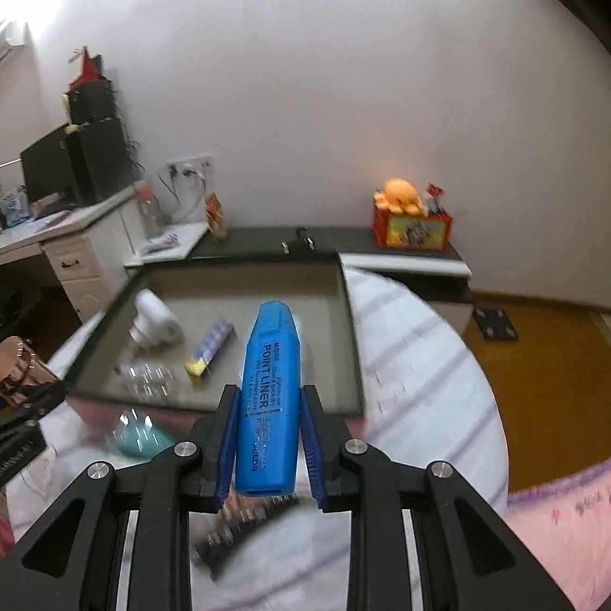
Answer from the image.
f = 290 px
> Before the grasp: does the blue highlighter fit within a 4 centimeters grip aperture? Return a boolean.
True
> Which is closer to where the photo was taken from, the blue highlighter or the teal capped bottle?
The blue highlighter
> Let me check the distance from the white striped cover seen at column 424, row 376 to the white plug adapter seen at column 153, row 320.
29.4 centimeters
